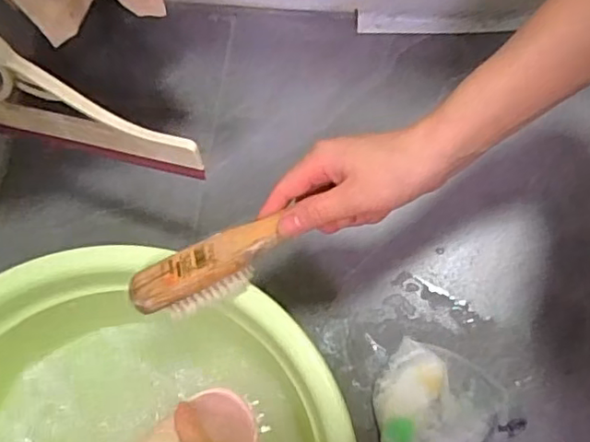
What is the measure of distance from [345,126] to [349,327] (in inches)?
8.42

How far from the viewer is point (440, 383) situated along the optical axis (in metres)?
0.547

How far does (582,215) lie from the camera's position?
1.944ft

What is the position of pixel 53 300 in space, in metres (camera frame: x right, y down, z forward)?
(-0.192, 0.065, 0.509)

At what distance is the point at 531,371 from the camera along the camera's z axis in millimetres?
553

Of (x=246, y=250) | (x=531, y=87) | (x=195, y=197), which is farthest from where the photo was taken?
(x=195, y=197)

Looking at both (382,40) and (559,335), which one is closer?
(559,335)

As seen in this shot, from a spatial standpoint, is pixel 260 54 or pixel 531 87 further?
pixel 260 54

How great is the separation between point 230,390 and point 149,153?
226 millimetres

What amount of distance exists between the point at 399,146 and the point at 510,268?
0.840 feet

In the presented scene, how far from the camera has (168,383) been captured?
1.839 feet

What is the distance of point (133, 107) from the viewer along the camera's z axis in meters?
0.677

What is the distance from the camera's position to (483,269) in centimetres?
58.6

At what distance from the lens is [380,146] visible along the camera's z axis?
40.3 centimetres

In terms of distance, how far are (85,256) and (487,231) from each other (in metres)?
0.374

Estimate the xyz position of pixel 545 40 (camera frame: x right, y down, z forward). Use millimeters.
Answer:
(158, -114, 366)

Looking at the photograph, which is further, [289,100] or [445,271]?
[289,100]

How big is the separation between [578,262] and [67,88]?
0.489 metres

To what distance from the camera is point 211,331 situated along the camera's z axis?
1.897 ft

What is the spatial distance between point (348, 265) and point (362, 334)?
0.231 feet

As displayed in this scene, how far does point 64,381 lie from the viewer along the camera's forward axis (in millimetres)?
553

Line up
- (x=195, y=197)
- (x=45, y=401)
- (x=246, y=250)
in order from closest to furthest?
(x=246, y=250) → (x=45, y=401) → (x=195, y=197)

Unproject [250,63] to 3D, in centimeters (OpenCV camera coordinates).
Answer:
(-4.7, -17.1, 67.6)
